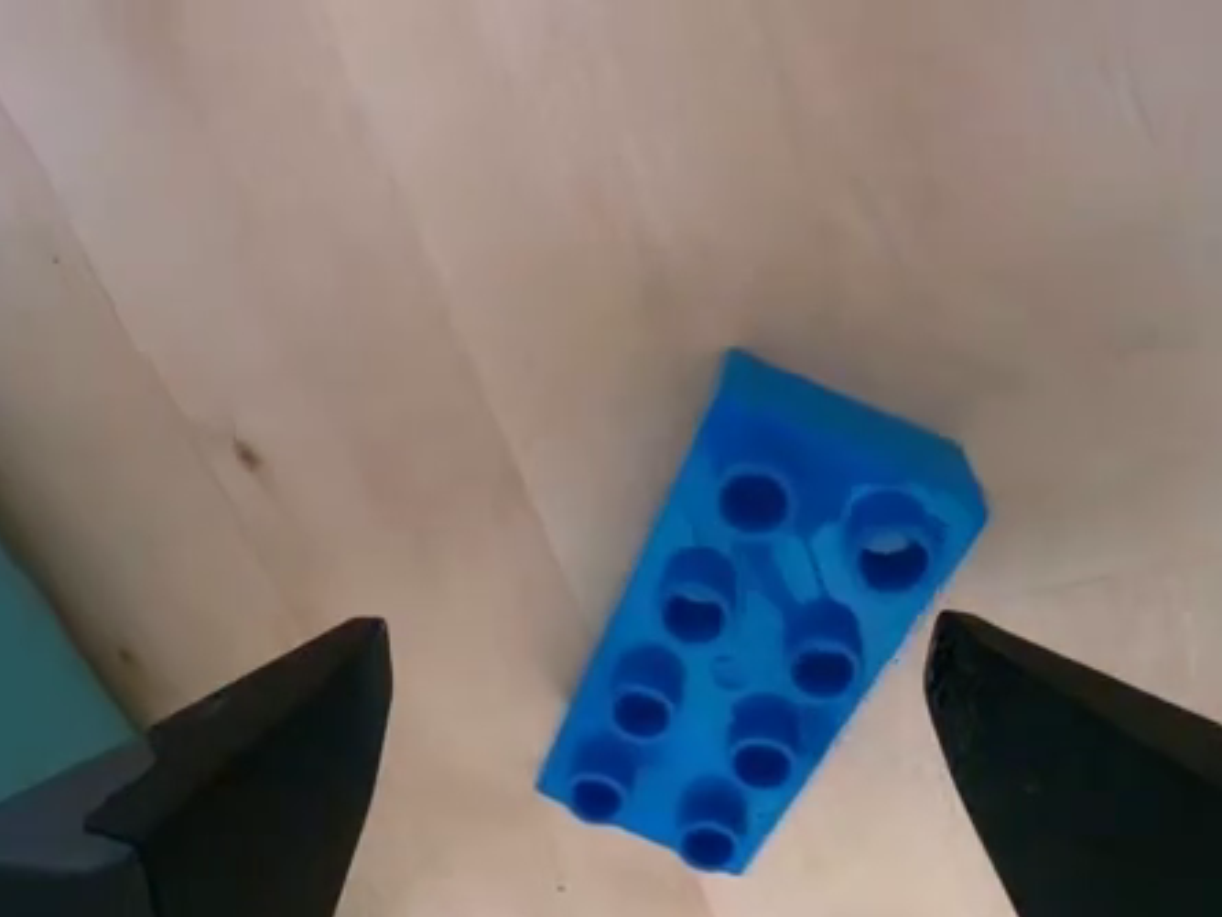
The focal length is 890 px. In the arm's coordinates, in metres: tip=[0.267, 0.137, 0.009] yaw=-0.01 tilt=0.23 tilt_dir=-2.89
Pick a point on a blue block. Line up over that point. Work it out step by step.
Blue block: pixel (762, 616)
Where the gripper would land: (686, 620)
Offset right in the image ≈ 0.009 m
Offset up in the image ≈ 0.001 m
Image right, in the arm's axes = (cos(yaw), sin(yaw)) = (cos(-0.01), sin(-0.01)) = (1.000, -0.010)
Image up, in the arm's axes = (-sin(yaw), cos(yaw)) = (0.010, 1.000)
Move = offset right × image right + offset up × image up = 0.009 × (1.000, -0.010) + 0.001 × (0.010, 1.000) = (0.009, 0.001) m
Target = tip + move = (0.267, 0.137) + (0.009, 0.001) = (0.276, 0.138) m
Distance to move = √(0.009² + 0.001²) = 0.009 m
Already lined up (within 0.02 m)? 0.009 < 0.02, so yes
